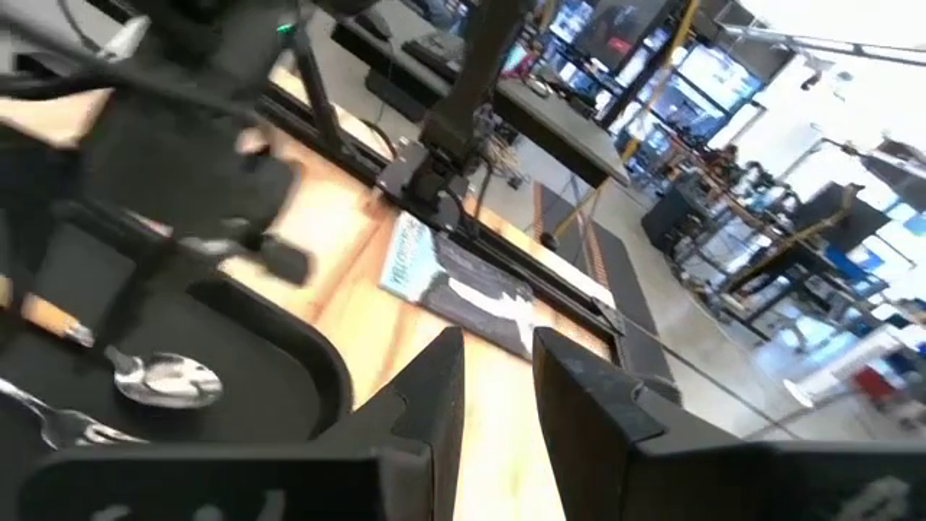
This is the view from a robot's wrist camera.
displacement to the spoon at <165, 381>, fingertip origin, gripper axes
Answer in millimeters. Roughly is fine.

198 millimetres left; 118 millimetres down; 153 millimetres forward

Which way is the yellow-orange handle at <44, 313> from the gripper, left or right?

left

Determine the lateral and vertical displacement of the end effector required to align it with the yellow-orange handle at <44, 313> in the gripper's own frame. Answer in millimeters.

276 millimetres left; 78 millimetres down

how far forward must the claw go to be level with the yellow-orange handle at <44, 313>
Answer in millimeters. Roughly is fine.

169 millimetres

